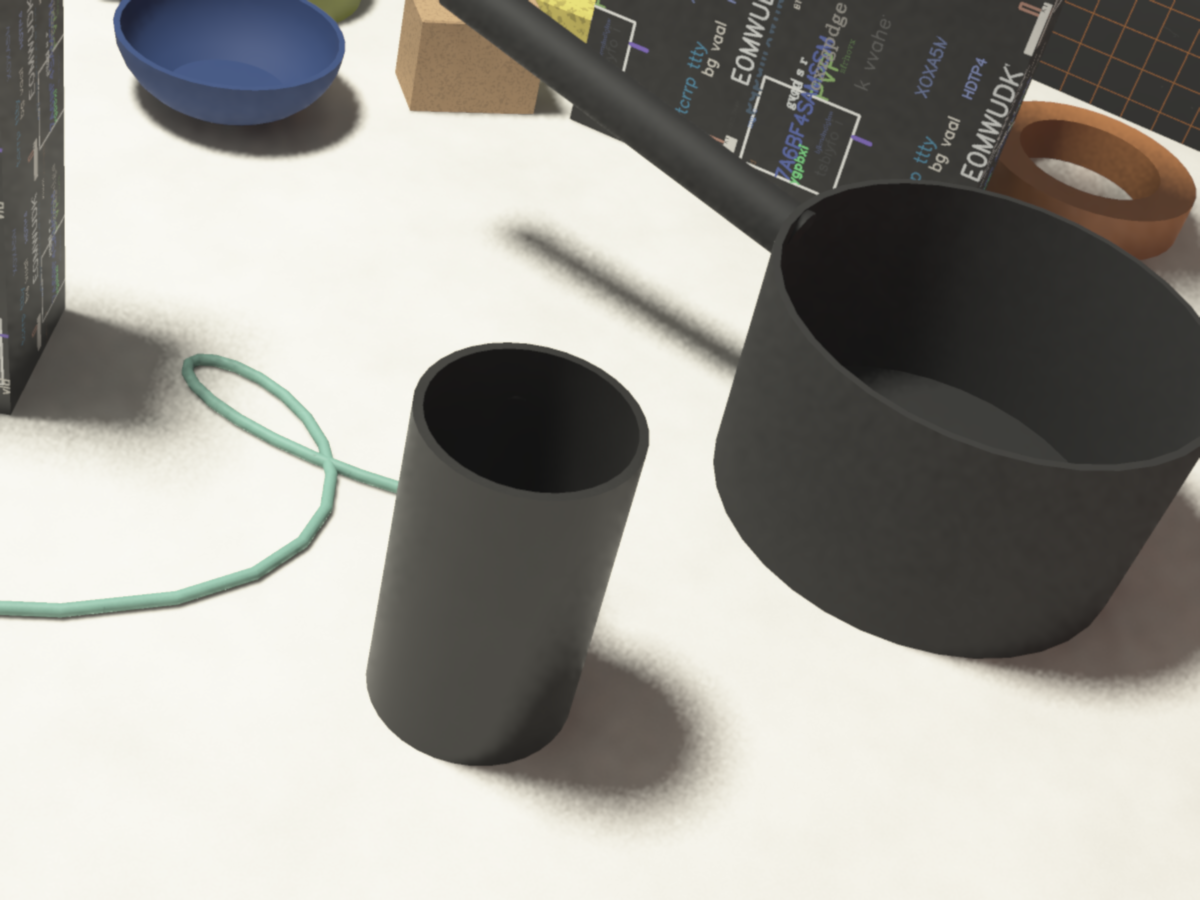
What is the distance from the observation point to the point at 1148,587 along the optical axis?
64.1cm

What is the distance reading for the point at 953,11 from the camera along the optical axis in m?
0.707

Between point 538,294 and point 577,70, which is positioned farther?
point 538,294

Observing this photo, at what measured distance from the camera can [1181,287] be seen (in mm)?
821

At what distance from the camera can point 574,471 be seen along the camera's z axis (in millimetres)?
506

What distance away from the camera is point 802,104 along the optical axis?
76.1cm

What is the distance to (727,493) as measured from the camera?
24.42 inches

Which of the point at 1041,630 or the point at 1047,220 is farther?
the point at 1047,220

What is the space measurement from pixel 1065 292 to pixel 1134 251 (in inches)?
7.36

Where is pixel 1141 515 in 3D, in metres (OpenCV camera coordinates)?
(0.185, 0.022, 0.562)

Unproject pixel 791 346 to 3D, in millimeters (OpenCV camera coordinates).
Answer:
(66, -35, 562)

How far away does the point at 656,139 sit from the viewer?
62.4 cm

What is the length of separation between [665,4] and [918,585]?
33.1cm

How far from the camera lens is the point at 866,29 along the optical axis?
729 mm

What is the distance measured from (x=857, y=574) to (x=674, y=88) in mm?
307

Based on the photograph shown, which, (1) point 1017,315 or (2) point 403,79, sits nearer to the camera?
(1) point 1017,315

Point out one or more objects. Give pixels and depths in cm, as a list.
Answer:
- bowl (230, 55): 78.9 cm

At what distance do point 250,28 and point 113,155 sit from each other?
4.56 inches
